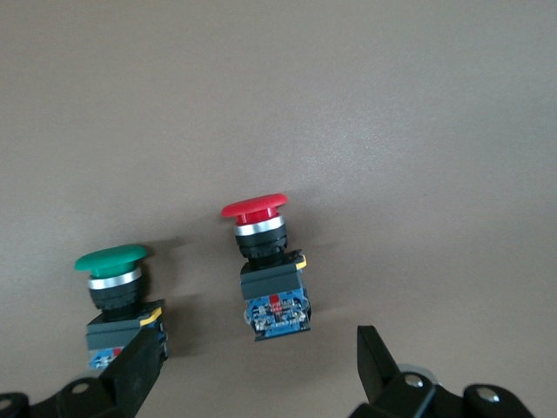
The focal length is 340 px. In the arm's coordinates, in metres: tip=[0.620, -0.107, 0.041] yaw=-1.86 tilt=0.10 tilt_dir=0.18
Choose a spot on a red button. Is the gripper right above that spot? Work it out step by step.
Red button: pixel (265, 261)
Where the gripper would land: (263, 313)
Offset right in the image: about 0.001 m
Offset up in the image: about 0.028 m
Image right, in the arm's axes = (cos(yaw), sin(yaw)) = (cos(-1.86), sin(-1.86)) = (-0.285, -0.958)
Image up, in the arm's axes = (-sin(yaw), cos(yaw)) = (0.958, -0.285)
Move = offset right * image right + offset up * image up = 0.001 * (-0.285, -0.958) + 0.028 * (0.958, -0.285) = (0.027, -0.009) m
Goal = tip + move = (0.620, -0.107) + (0.027, -0.009) = (0.647, -0.116) m
Length of the move = sqrt(0.027^2 + (-0.009)^2) = 0.028 m
Lined up (within 0.02 m)? 0.028 >= 0.02, so no
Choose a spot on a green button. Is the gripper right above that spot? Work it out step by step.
Green button: pixel (118, 292)
Where the gripper would land: (263, 313)
Offset right in the image: about -0.085 m
Offset up in the image: about 0.012 m
Image right, in the arm's axes = (cos(yaw), sin(yaw)) = (cos(-1.86), sin(-1.86)) = (-0.285, -0.958)
Image up, in the arm's axes = (-sin(yaw), cos(yaw)) = (0.958, -0.285)
Move = offset right * image right + offset up * image up = -0.085 * (-0.285, -0.958) + 0.012 * (0.958, -0.285) = (0.036, 0.078) m
Goal = tip + move = (0.620, -0.107) + (0.036, 0.078) = (0.656, -0.029) m
Length of the move = sqrt(0.036^2 + 0.078^2) = 0.086 m
Lined up (within 0.02 m)? 0.086 >= 0.02, so no
